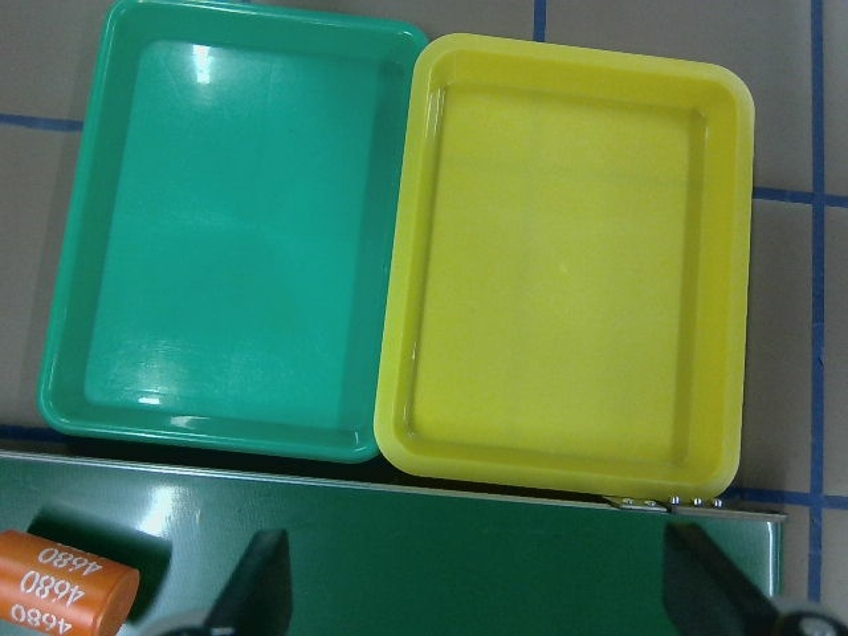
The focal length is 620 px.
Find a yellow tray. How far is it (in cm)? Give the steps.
Location: (563, 338)
Endpoints: (551, 487), (595, 50)
Span in the image = sqrt((595 - 551)^2 + (487 - 50)^2) = 439 px
Actual span ≈ 32.9 cm
Depth = focal length * actual span / span in the image = 620 * 32.9 / 439 = 46.5 cm
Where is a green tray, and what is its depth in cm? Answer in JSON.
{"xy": [216, 321], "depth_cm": 46.4}
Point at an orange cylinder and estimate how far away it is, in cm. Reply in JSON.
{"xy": [60, 590], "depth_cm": 35.3}
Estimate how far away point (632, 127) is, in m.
0.492
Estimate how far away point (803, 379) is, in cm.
47.6
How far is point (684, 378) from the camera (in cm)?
46.8
